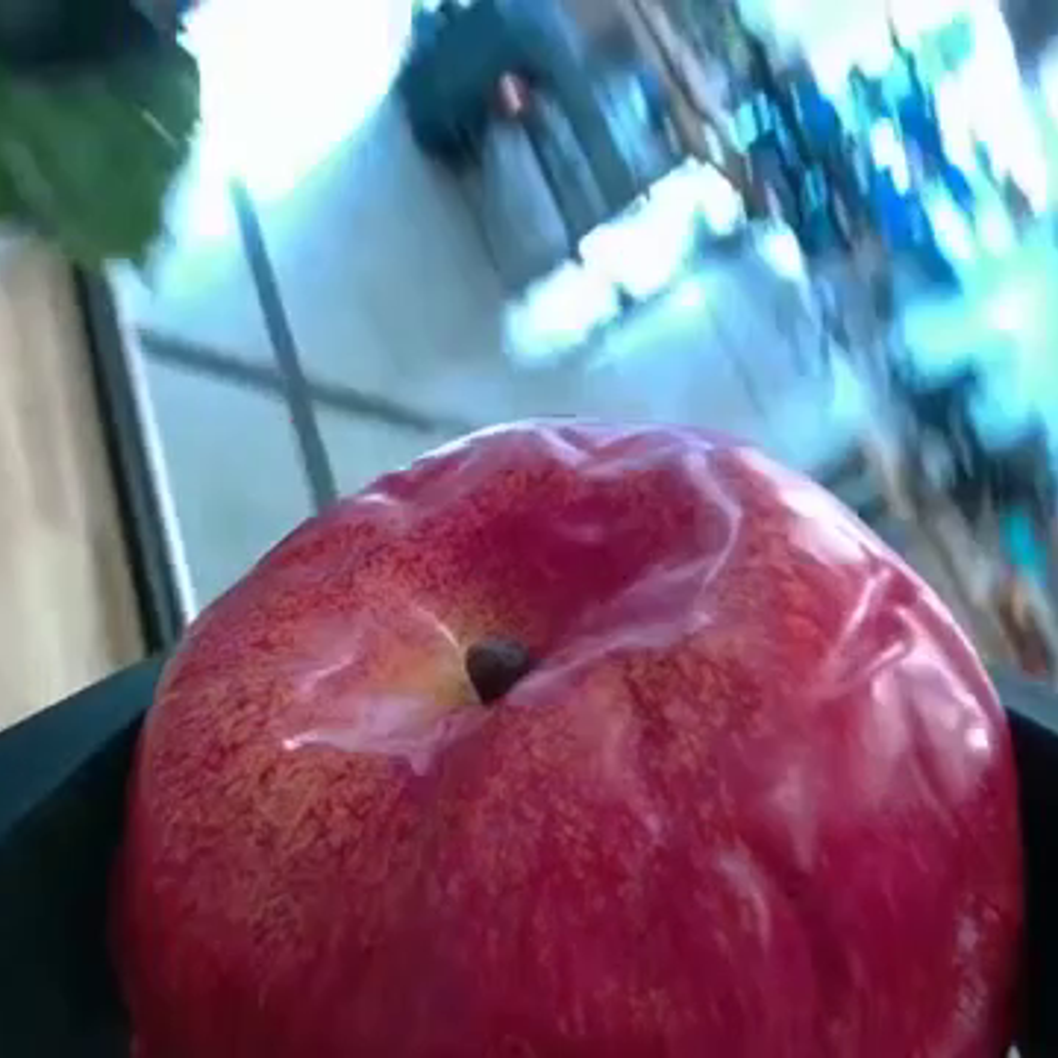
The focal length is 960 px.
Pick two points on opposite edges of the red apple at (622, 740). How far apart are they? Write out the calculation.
True size ~ 7.0 cm
Edge pixels: (142, 740), (1006, 740)
Size in the image = 1006 - 142 = 864 px
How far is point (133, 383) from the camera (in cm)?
61.3
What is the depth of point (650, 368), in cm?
405.7
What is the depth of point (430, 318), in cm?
289.1
